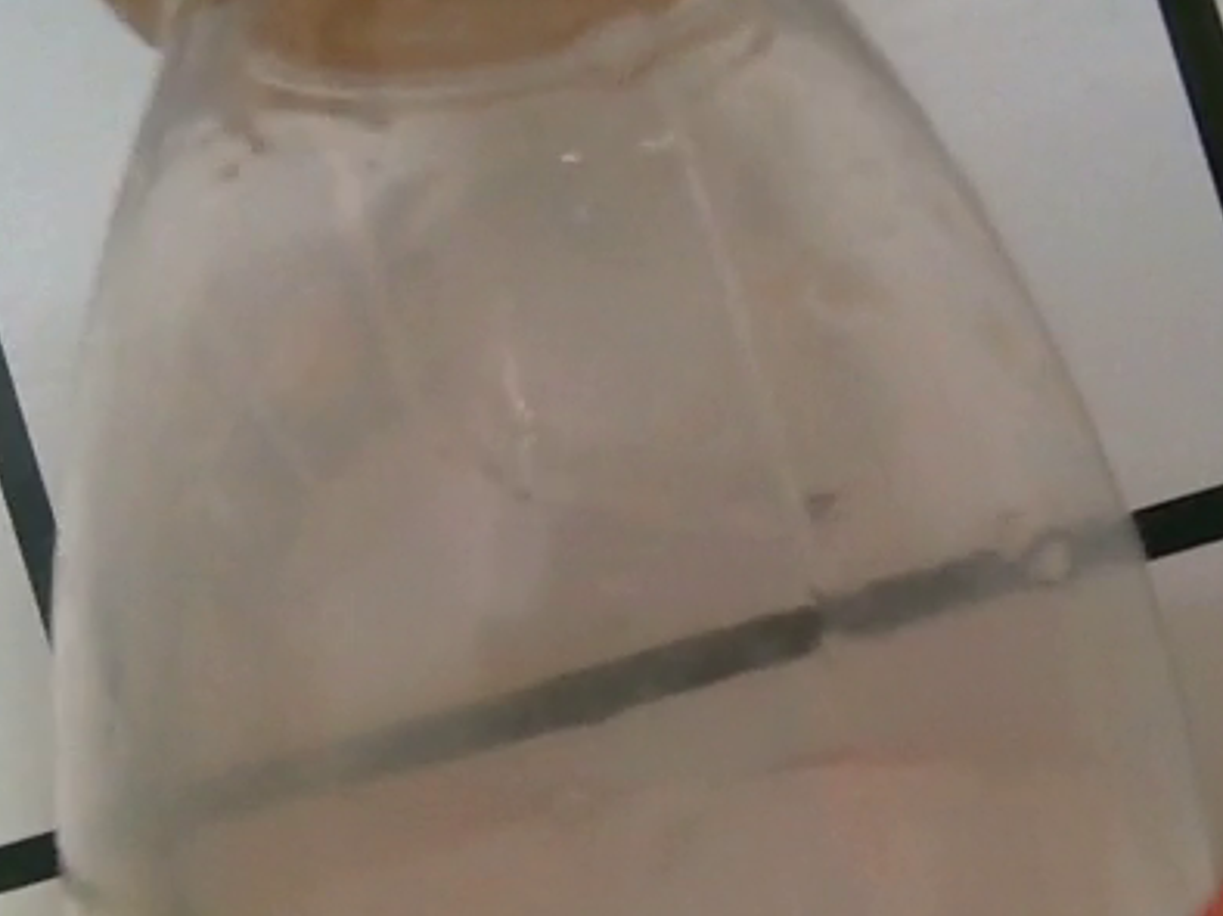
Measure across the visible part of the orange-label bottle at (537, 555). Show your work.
True span ≈ 8.6 cm
Edges: (66, 555), (1143, 555)
Span in the image = 1143 − 66 = 1077 px
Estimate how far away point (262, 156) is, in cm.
9.6
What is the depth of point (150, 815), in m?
0.09
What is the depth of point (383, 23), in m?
0.10
